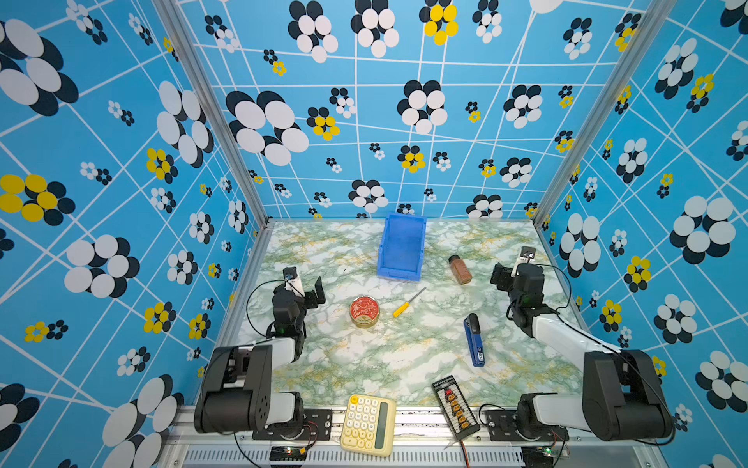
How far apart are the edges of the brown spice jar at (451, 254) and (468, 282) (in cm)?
12.0
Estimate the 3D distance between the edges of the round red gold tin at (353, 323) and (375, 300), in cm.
10.2
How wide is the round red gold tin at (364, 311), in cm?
11.1
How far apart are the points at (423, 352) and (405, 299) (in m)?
0.186
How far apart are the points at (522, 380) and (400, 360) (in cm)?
35.1
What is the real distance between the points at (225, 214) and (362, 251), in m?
0.504
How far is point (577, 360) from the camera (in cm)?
51.3
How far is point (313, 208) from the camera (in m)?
1.229
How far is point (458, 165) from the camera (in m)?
1.071
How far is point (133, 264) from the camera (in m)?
0.628
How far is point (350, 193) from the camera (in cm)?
117.1
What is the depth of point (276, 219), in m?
1.251
